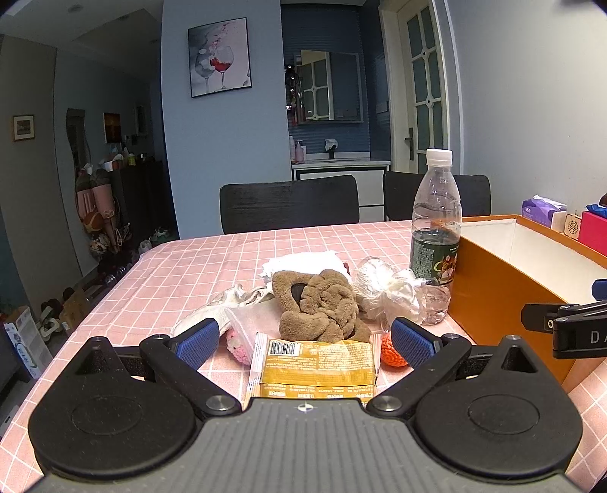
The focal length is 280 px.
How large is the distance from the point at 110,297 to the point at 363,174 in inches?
80.05

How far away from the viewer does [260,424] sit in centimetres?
5.3

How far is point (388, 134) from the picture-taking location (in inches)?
83.33

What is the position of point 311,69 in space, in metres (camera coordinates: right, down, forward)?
(0.040, -1.695, 2.219)

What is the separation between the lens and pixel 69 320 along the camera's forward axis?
4.695 feet

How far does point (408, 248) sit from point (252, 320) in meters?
0.43

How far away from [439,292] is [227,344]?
275 millimetres

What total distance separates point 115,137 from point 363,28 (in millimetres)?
3067

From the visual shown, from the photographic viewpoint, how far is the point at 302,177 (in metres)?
2.14

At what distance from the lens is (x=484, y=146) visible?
3.453ft

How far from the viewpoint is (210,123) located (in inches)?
71.88

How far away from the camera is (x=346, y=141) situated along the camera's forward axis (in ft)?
8.32

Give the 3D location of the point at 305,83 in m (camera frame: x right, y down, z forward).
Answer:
(-0.015, -1.568, 2.269)

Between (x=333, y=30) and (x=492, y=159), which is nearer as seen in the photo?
(x=492, y=159)

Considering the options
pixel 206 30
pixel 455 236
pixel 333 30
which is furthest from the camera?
pixel 333 30

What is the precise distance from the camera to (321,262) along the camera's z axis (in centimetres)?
42.3

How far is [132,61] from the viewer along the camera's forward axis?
2.47m

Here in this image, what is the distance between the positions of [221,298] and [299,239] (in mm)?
325

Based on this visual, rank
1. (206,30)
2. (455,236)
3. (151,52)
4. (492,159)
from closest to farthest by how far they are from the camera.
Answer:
1. (455,236)
2. (492,159)
3. (206,30)
4. (151,52)

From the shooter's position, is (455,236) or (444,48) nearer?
(455,236)

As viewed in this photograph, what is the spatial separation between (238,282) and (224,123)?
67.66 inches

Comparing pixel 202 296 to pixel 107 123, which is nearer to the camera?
pixel 202 296

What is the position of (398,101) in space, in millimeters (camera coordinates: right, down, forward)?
(701, -1172, 1880)
